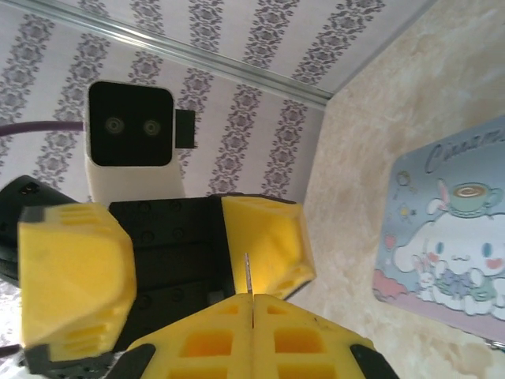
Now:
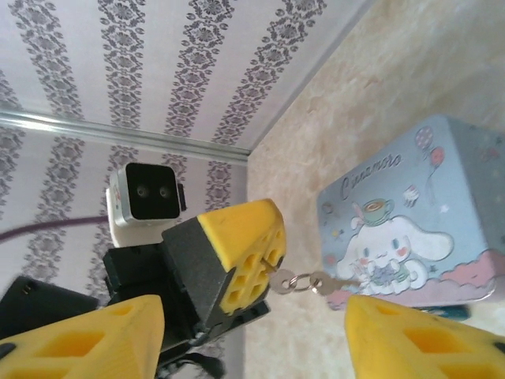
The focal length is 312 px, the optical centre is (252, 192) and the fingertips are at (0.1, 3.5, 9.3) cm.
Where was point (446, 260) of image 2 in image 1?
out of view
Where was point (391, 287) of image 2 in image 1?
[462, 302]
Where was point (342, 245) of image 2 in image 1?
[410, 229]
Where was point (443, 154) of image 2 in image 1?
out of view
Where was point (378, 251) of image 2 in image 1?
[457, 251]
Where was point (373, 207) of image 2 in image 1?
[468, 192]
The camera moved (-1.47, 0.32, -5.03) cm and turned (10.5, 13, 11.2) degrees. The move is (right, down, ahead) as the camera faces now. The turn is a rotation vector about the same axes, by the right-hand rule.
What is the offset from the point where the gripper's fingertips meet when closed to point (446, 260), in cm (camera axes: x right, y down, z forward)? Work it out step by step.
In image 1: out of view, so can't triangulate
Estimated depth ~ 20.0 cm
Right of the camera ~ 12.6 cm
Down from the camera ~ 4.4 cm
Offset = (right, down, depth) - fingertips = (12.6, 4.4, 20.0) - (0.1, 3.5, 9.3) = (12.5, 0.9, 10.7) cm
Between the fingers? no
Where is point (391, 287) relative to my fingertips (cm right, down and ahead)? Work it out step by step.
In image 1: (462, 302)
Lens distortion: small
Corrected for the turn = (462, 302) rotated by (-10.5, -13, -11.2) degrees = (403, 317)
Parallax in y = 317 - 287 = 30 px
Pixels from centre = 317 - 192 = 125 px
Depth = (focal length * move down - pixels from centre * move ahead) / parallax = (312 * 0.32 - 125 * (-5.03)) / 30 = (99.84 - (-628.75)) / 30 = 728.59 / 30 = 24.3 cm
Right of the camera ~ 11.0 cm
Down from the camera ~ 7.4 cm
Offset = (right, down, depth) - fingertips = (11.0, 7.4, 24.3) - (0.1, 3.5, 9.3) = (10.9, 3.9, 15.0) cm
Between the fingers? no
